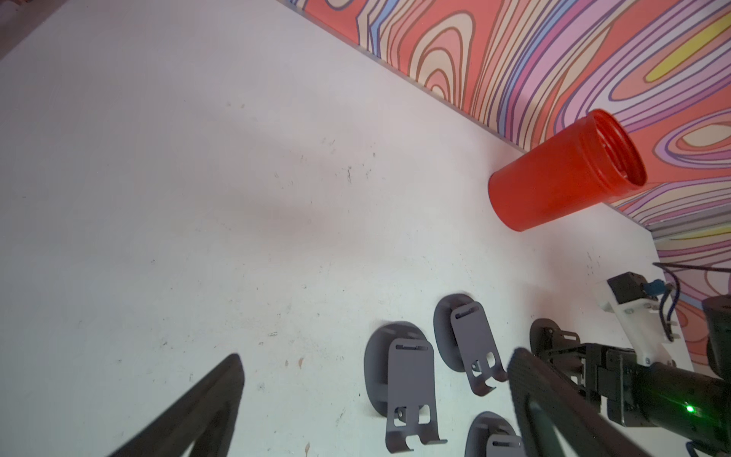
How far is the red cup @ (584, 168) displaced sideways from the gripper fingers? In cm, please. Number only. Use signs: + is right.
+26.6
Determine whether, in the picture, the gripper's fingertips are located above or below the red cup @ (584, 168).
below
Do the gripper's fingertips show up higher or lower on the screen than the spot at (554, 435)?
higher
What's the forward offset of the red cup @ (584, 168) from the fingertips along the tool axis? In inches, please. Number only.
9.6
